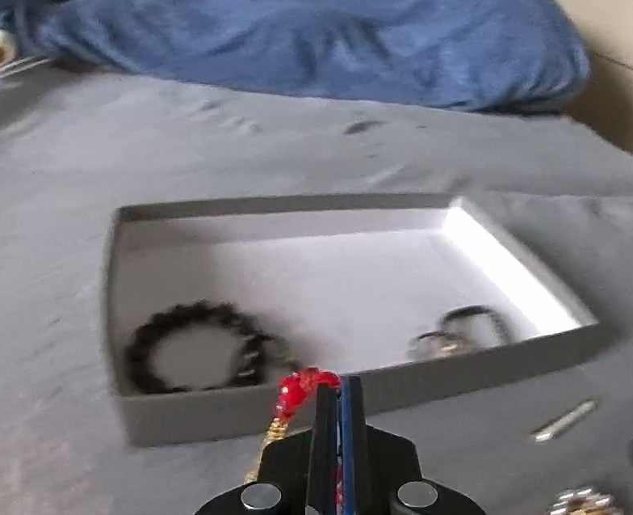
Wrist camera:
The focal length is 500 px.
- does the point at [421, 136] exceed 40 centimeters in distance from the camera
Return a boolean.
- true
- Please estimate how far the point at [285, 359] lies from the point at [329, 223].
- I'd say 15.7 centimeters.
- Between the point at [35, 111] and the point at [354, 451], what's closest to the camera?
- The point at [354, 451], I think.
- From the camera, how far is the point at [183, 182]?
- Close to 48.3 centimeters.
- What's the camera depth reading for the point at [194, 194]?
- The camera is 46.2 centimeters from the point at [194, 194].
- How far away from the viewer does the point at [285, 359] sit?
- The point at [285, 359] sits about 27.7 centimeters away.
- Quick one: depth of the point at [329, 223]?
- 40.7 centimeters from the camera.
